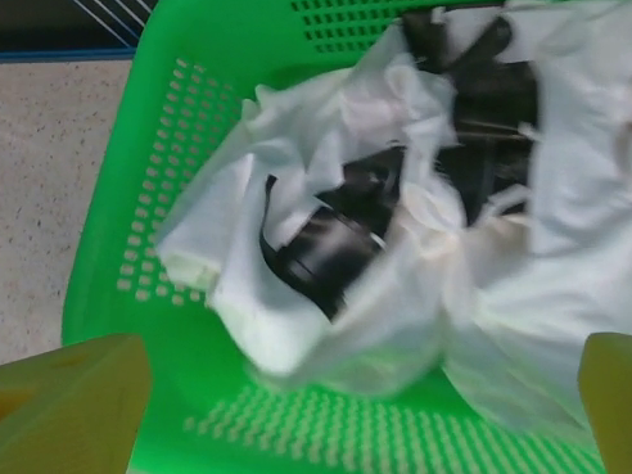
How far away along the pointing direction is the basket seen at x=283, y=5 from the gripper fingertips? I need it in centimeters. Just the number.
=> 23.8
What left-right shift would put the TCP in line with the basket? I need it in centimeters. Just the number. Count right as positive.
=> -4.5
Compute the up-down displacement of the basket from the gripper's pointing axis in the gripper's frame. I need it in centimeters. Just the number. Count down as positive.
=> -2.9
